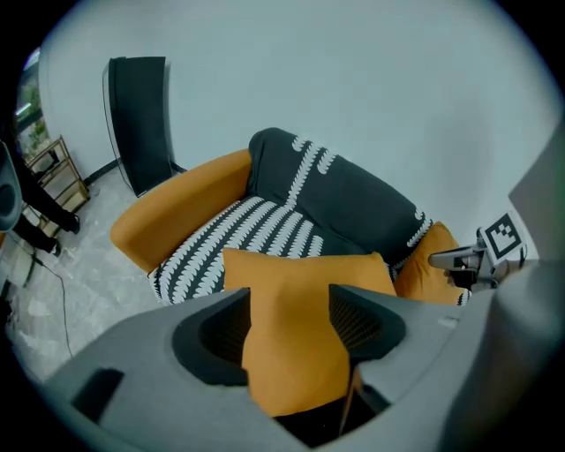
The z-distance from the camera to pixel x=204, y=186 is 376 millimetres.
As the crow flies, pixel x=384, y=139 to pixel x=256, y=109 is 552 millimetres.
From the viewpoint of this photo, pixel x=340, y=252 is 535 millimetres away.
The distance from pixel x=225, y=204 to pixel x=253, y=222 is 147 millimetres.
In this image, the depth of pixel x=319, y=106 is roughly 402 millimetres.
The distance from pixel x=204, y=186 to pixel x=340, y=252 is 564 millimetres.
